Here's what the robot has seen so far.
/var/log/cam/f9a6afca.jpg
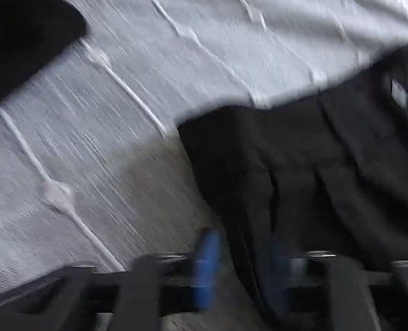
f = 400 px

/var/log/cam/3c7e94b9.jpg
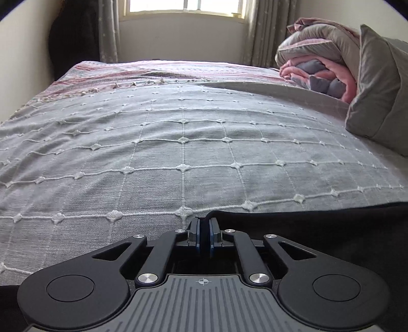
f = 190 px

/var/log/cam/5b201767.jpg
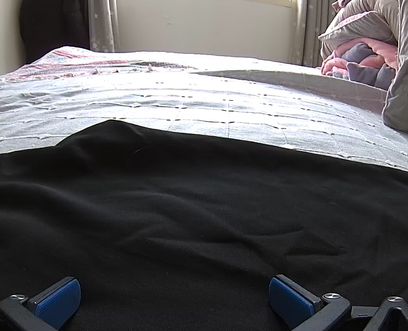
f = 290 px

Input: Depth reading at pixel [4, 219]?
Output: 16.5 centimeters.
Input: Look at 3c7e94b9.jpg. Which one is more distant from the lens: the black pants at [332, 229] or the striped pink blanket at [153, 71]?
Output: The striped pink blanket.
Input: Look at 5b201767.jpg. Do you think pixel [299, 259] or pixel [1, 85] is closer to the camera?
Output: Pixel [299, 259].
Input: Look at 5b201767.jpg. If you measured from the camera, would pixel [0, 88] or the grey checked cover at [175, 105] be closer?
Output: The grey checked cover at [175, 105].
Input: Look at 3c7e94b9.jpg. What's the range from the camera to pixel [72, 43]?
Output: 109.9 centimeters.
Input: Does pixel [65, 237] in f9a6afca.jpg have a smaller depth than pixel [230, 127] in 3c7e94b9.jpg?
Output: Yes.
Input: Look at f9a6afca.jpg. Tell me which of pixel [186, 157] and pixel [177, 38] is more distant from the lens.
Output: Pixel [177, 38].
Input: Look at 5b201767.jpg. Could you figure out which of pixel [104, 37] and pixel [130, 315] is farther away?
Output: Pixel [104, 37].
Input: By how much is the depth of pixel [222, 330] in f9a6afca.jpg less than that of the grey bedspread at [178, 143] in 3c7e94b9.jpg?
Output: 12.3 centimeters.
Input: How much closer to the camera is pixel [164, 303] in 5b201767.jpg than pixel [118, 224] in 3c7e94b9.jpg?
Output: 3.8 centimeters.
